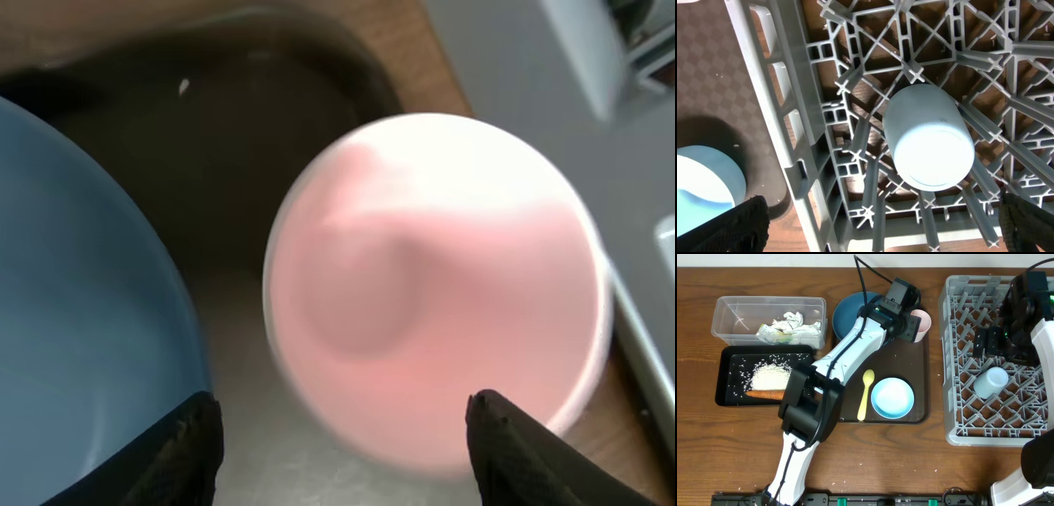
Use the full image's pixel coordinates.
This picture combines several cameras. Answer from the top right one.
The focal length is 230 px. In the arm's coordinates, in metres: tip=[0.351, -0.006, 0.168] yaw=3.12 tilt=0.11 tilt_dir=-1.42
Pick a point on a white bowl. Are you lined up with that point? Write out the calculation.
White bowl: pixel (693, 183)
Going straight down, the gripper lands at: (882, 119)
Offset right in the picture ≈ -0.246 m
Offset up in the picture ≈ -0.102 m
Picture right, in the arm's axes = (cos(yaw), sin(yaw)) = (cos(3.12), sin(3.12)) = (-1.000, 0.022)
Picture up, in the arm's axes = (-sin(yaw), cos(yaw)) = (-0.022, -1.000)
Move = offset right × picture right + offset up × picture up = -0.246 × (-1.000, 0.022) + (-0.102) × (-0.022, -1.000) = (0.248, 0.097) m
New position = tip + move = (0.351, -0.006) + (0.248, 0.097) = (0.599, 0.091) m
Length of the move = √(0.248² + 0.097²) = 0.266 m
Lined up (within 0.02 m)? 0.266 ≥ 0.02, so no
